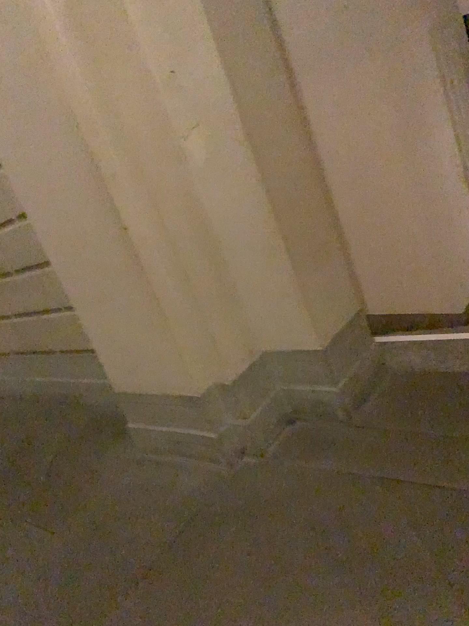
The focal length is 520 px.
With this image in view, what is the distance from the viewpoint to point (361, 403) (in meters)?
2.14

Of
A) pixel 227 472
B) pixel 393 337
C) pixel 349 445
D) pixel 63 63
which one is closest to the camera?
pixel 63 63

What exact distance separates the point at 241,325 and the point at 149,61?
1.03 meters

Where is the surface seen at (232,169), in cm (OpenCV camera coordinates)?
(0, -49, 185)

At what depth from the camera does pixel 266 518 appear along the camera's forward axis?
175 centimetres

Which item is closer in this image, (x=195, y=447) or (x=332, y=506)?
(x=332, y=506)

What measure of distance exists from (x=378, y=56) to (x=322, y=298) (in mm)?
2179

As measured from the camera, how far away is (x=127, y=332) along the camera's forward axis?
2.12 metres

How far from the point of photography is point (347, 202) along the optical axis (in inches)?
115

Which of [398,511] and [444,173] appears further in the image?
[444,173]

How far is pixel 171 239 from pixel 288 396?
32.3 inches

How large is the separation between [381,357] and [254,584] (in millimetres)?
1218

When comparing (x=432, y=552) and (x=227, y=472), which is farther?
(x=227, y=472)

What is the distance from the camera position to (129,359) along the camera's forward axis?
7.23 feet

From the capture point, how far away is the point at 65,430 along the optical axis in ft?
10.1

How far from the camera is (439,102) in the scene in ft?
13.9

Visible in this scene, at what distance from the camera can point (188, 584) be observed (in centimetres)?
160

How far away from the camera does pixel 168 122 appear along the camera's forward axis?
1.88 m

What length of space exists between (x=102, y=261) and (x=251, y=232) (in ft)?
1.91

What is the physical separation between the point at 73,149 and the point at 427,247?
9.15ft

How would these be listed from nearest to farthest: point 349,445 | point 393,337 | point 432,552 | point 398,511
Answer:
point 432,552
point 398,511
point 349,445
point 393,337

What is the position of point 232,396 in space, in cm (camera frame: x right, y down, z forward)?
(0, 37, 211)

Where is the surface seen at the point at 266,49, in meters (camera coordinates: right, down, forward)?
(0.12, -0.94, 1.89)
